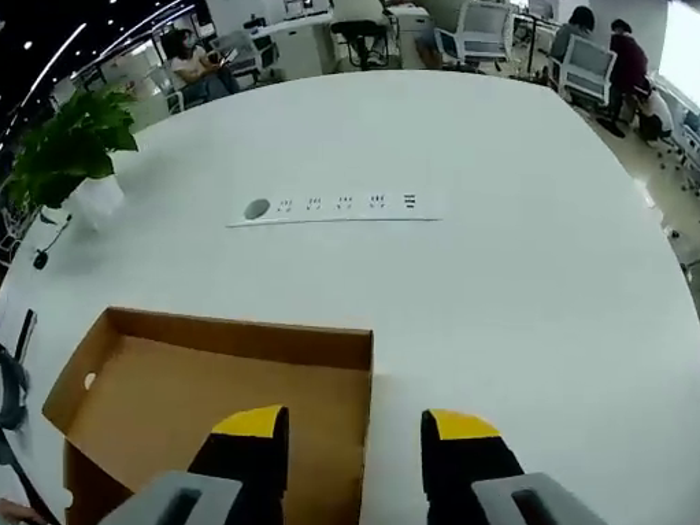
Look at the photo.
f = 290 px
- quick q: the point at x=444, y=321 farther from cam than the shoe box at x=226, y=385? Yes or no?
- Yes
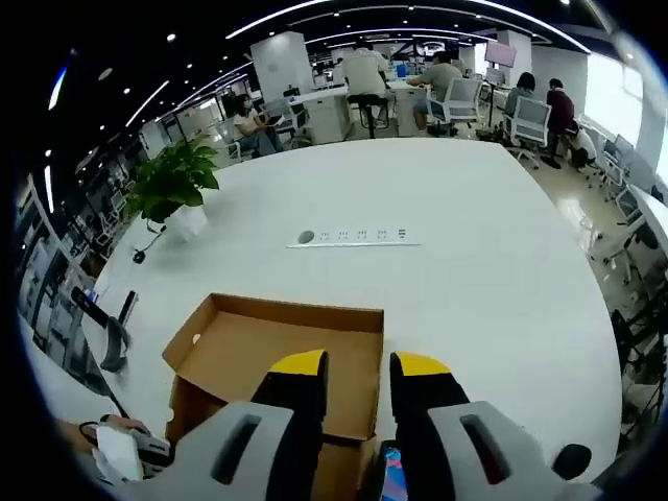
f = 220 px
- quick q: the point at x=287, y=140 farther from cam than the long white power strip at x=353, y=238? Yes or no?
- Yes
